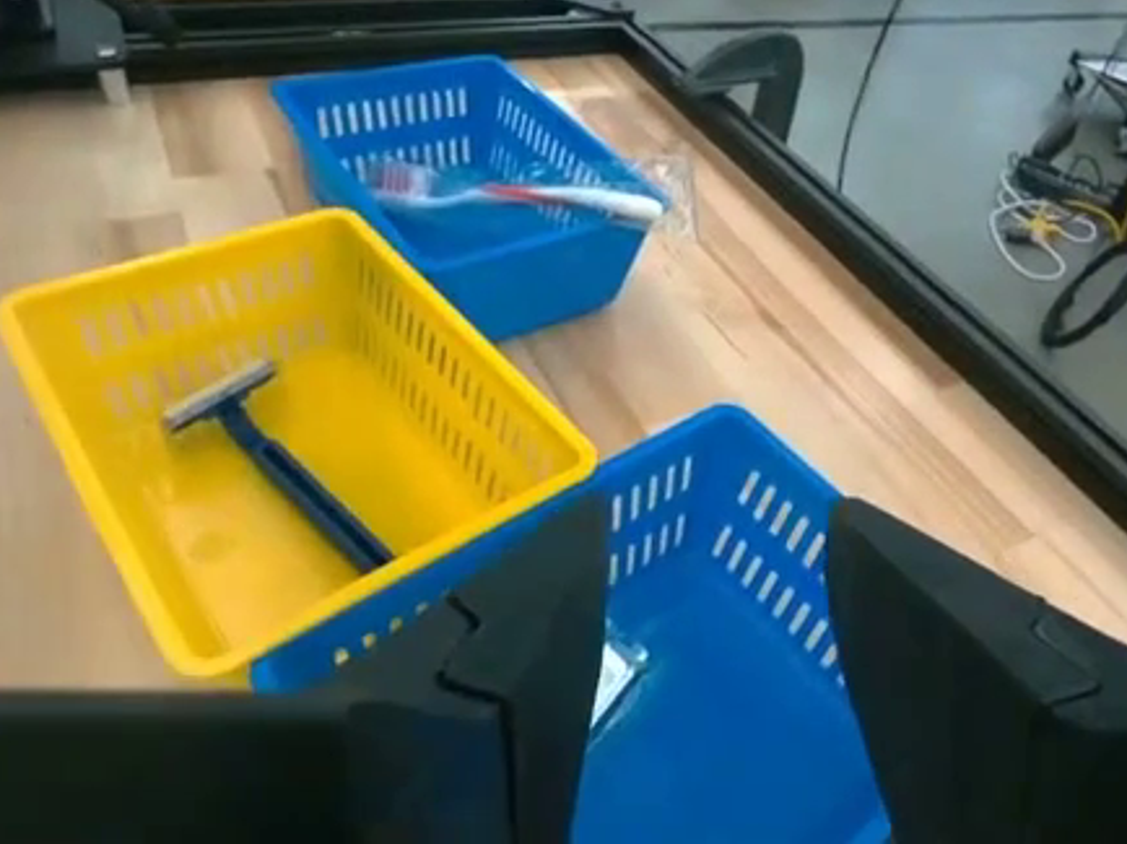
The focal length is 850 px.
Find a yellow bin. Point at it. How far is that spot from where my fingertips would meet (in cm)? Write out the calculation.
Where the fingertips would meet: pixel (736, 523), depth ≈ 10.9 cm
Yellow bin: pixel (273, 432), depth ≈ 29.3 cm
Forward = object depth - fingertip depth = 29.3 - 10.9 = 18.4 cm
Right of the fingertips ≈ -14.3 cm
Down from the fingertips ≈ 0.0 cm
Distance = √(forward² + right² + down²) = √(18.4² + (-14.3)² + 0.0²) = 23.3 cm
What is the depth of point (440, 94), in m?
0.413
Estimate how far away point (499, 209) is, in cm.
36.2
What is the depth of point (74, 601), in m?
0.241
